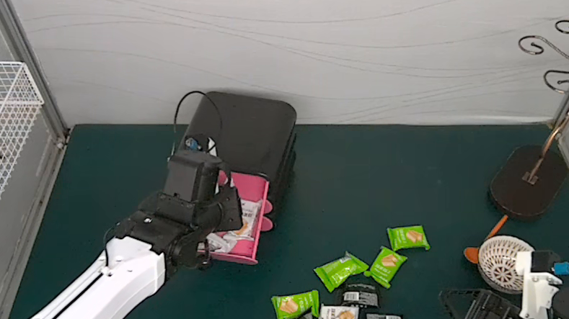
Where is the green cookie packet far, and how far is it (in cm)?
(403, 237), 103.6 cm
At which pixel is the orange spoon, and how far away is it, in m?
(471, 254), 1.005 m
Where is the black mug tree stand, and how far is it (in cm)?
(530, 182), 112.3 cm
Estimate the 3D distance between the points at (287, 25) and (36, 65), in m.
0.538
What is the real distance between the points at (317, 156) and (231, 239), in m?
0.330
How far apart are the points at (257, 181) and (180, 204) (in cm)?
30.2
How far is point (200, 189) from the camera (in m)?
0.662
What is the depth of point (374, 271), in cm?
98.6
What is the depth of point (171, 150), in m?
0.655
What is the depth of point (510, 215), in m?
1.076
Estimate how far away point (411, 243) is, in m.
1.034
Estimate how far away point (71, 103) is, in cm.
122.1
